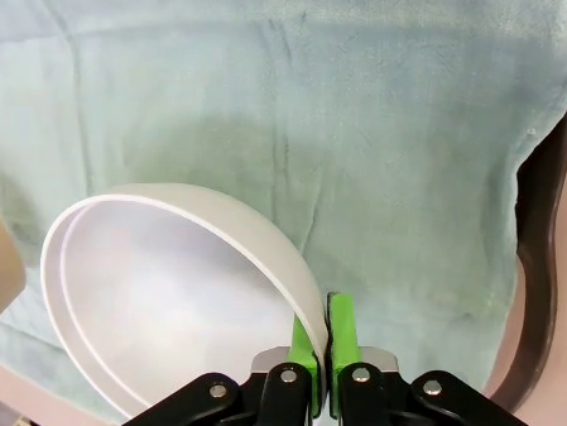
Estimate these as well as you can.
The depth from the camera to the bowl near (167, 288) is 0.180 metres.
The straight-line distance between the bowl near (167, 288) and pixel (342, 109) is 0.097 metres.
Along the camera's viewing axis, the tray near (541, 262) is 0.139 metres out.
